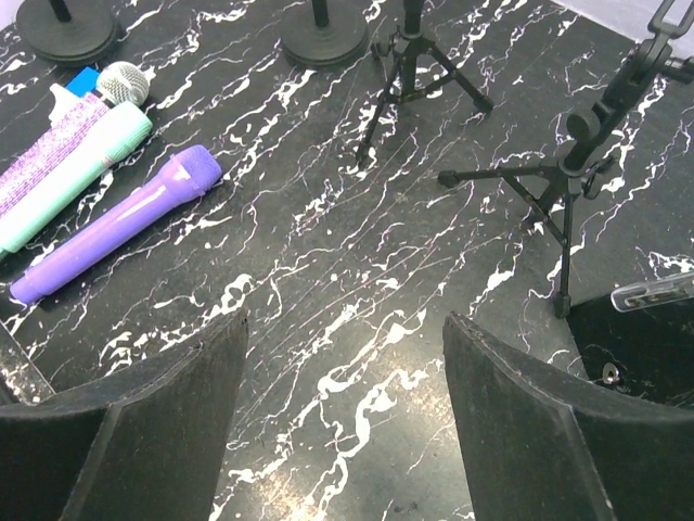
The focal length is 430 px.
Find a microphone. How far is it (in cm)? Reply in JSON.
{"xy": [189, 174], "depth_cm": 42.2}
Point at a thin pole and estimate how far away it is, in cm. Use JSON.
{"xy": [321, 16], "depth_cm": 50.1}
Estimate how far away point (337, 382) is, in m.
0.379
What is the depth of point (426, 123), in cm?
47.2
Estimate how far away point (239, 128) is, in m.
0.490
